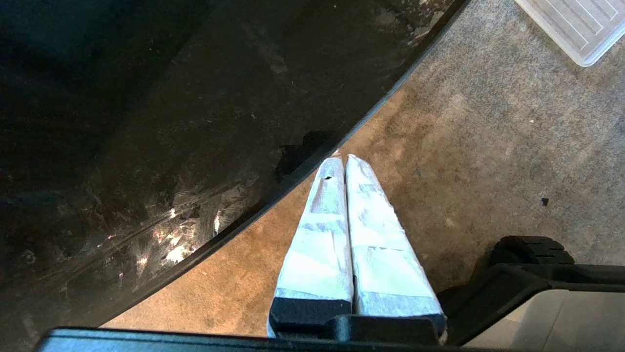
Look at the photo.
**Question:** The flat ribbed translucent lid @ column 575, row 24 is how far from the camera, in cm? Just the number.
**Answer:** 53.1

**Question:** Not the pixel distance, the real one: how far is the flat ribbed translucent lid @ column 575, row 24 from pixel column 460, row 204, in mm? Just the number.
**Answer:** 359

